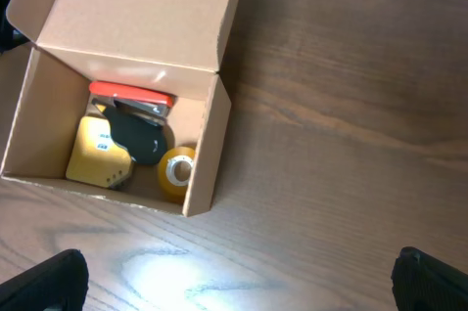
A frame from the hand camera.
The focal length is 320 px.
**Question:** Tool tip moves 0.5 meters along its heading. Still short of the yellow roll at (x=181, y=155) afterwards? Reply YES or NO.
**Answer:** NO.

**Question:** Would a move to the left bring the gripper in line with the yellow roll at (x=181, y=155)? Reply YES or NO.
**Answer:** YES.

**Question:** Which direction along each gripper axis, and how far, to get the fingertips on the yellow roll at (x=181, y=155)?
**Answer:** 0.064 meters left, 0.078 meters down, 0.263 meters forward.

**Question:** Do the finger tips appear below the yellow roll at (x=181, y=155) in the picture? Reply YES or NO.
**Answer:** YES.

